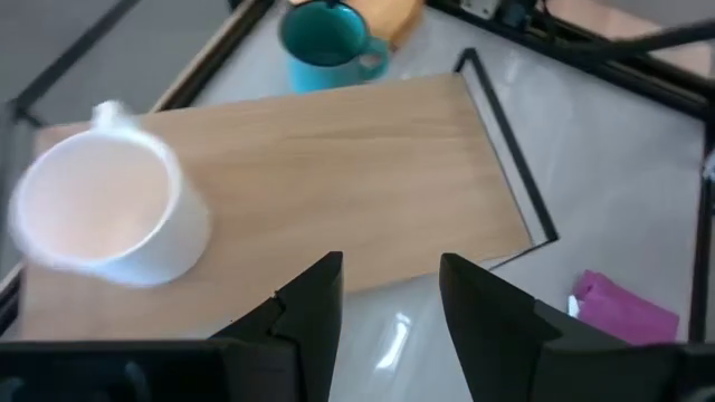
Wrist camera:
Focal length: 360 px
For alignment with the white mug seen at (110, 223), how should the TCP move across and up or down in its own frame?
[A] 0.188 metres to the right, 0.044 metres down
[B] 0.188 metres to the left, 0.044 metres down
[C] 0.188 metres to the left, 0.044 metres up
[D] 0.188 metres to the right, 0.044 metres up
[B] 0.188 metres to the left, 0.044 metres down
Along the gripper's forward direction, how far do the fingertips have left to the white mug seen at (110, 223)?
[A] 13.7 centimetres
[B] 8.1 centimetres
[A] 13.7 centimetres
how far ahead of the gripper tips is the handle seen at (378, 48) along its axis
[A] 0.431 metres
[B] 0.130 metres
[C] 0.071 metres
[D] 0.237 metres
[A] 0.431 metres
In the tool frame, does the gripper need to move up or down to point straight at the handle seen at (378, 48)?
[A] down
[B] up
[B] up
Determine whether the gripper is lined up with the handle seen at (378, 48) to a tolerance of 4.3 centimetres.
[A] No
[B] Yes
[A] No
